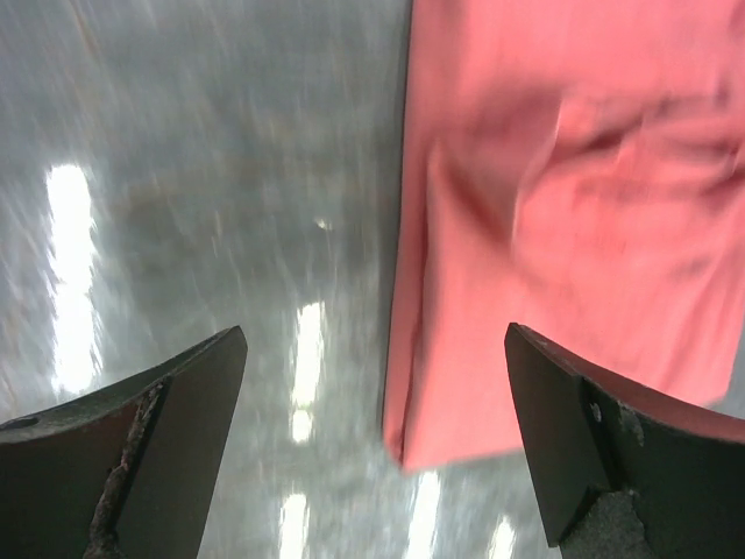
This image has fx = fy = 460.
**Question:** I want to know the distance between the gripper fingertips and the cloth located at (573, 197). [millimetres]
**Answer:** 121 millimetres

